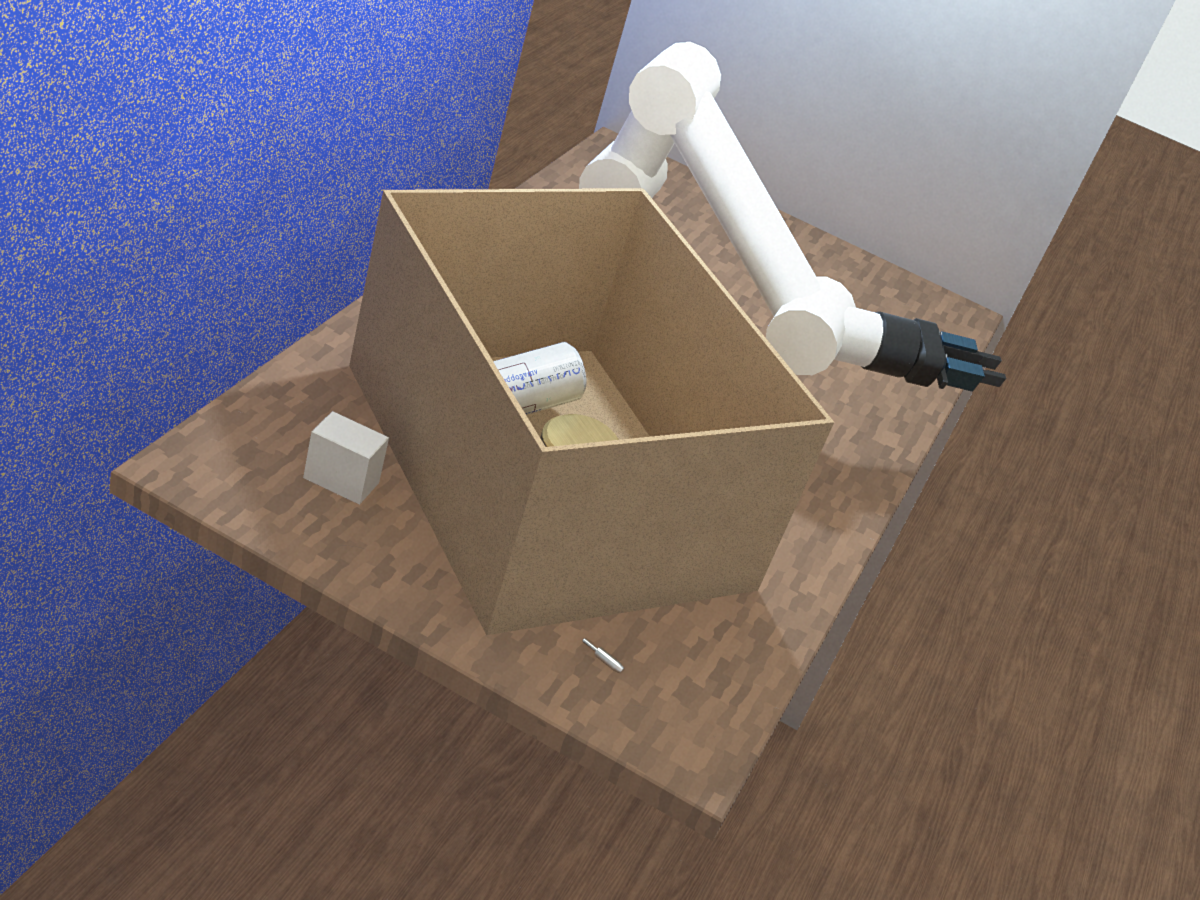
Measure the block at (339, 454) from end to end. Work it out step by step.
Actual span ≈ 7.3 cm
Opposite edges: (310, 441), (380, 473)
Span in pixels = √((380 - 310)² + (473 - 441)²) = 77 px
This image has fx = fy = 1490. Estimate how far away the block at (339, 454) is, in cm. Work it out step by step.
Depth = focal length × actual span / span in pixels = 1490 × 7.3 / 77 = 141.3 cm
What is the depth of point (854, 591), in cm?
241.8
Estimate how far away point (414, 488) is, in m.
1.474
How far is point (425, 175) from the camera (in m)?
2.136
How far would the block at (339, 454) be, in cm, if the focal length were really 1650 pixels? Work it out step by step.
Depth = focal length × actual span / span in pixels = 1650 × 7.3 / 77 = 156.4 cm
